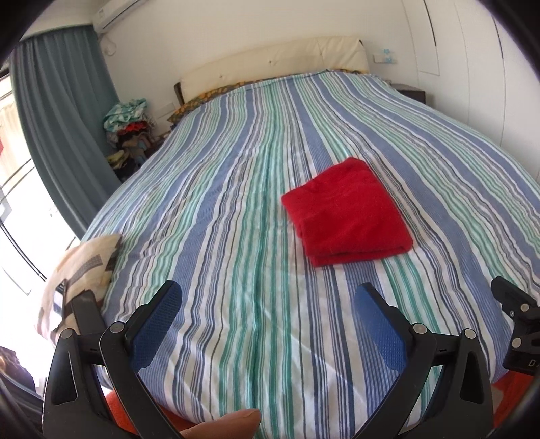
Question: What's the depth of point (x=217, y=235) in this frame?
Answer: 17.8 in.

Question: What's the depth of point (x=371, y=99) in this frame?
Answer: 39.1 in.

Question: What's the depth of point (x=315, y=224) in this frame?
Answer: 14.4 in.

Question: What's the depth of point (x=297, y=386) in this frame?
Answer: 7.7 in.

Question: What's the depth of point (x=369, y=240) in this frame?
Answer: 11.9 in.

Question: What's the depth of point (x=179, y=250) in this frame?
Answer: 17.6 in.

